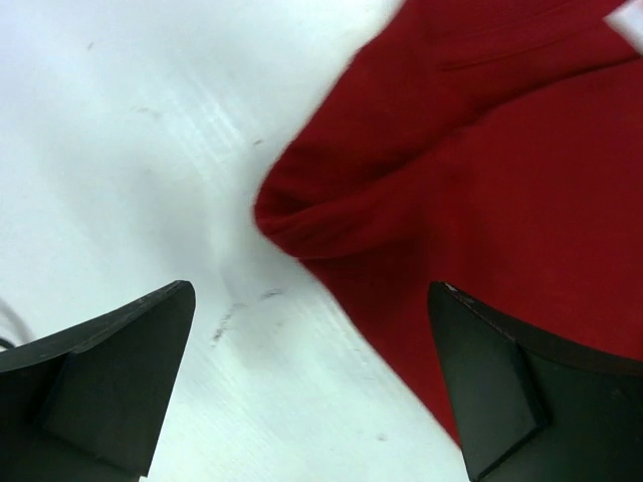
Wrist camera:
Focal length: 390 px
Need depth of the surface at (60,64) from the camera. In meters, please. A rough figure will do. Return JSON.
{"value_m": 0.15}
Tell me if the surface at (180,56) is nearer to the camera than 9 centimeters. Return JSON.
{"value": false}
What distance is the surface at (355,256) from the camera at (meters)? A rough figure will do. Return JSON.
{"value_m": 0.16}
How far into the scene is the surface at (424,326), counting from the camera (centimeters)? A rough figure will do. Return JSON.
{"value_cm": 16}
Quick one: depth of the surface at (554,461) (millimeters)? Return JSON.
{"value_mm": 72}
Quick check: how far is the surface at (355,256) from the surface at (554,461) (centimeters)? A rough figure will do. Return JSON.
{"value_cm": 10}
